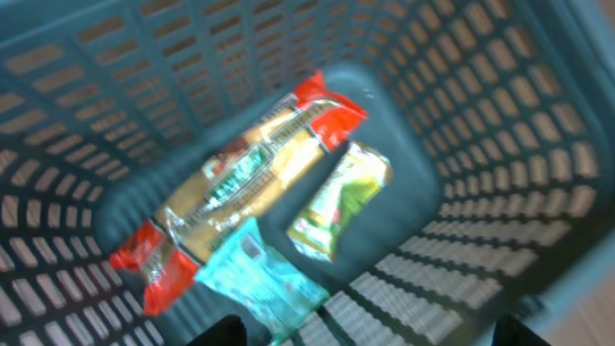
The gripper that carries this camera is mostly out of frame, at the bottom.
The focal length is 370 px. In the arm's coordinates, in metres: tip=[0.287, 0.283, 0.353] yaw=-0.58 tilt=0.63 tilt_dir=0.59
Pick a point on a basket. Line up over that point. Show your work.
Basket: pixel (513, 125)
Where the gripper would land: (281, 268)
Gap right in the picture: about 0.189 m
Gap up in the picture: about 0.132 m
Picture right, in the arm's axes = (cos(yaw), sin(yaw)) = (cos(-0.58), sin(-0.58)) = (0.836, -0.548)
Picture up, in the arm's axes = (-sin(yaw), cos(yaw)) = (0.548, 0.836)
Move = gap right * picture right + gap up * picture up = 0.189 * (0.836, -0.548) + 0.132 * (0.548, 0.836) = (0.230, 0.007) m
Target = tip + move = (0.287, 0.283) + (0.230, 0.007) = (0.517, 0.290) m
Distance to move = sqrt(0.230^2 + 0.007^2) = 0.230 m
Already lined up (within 0.02 m)? 0.230 >= 0.02, so no
